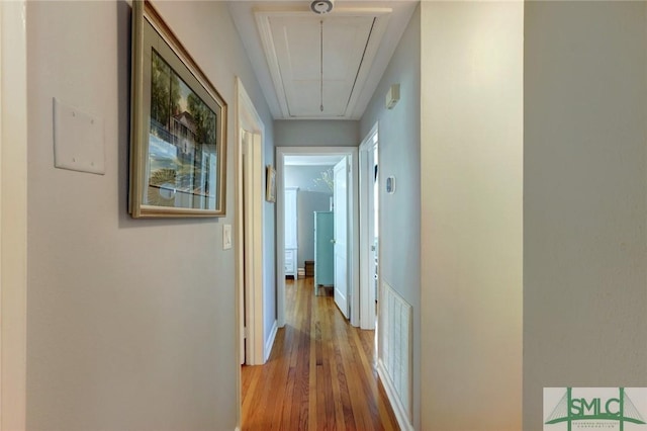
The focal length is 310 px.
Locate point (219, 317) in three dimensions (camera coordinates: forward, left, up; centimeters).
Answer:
(147, 49, -49)

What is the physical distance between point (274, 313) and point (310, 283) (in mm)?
2334

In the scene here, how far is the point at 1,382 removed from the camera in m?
0.45

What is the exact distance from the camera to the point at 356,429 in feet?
6.14

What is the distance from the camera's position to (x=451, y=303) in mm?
1572

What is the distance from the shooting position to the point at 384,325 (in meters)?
2.41

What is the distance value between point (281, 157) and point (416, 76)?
6.72ft

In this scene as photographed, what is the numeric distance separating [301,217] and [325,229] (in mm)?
1507

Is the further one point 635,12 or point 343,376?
point 343,376

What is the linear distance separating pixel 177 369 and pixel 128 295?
422 mm

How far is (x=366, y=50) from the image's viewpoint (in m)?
2.00

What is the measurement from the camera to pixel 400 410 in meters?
1.90

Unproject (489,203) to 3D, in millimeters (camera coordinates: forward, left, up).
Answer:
(1576, -851, 59)

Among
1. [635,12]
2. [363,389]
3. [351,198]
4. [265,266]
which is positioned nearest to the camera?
[635,12]

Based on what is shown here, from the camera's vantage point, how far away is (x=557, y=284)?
0.67 m

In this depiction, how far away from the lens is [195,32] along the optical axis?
44.9 inches

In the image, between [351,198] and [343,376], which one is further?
[351,198]

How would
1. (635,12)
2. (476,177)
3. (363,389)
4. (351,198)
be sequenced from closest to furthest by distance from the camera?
(635,12) < (476,177) < (363,389) < (351,198)

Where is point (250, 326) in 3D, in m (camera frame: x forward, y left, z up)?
(2.63, 0.63, -0.94)

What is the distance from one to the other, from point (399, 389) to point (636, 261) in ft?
5.79

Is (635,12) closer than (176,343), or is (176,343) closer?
(635,12)

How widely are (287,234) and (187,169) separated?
17.2 feet

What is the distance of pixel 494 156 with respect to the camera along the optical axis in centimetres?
157
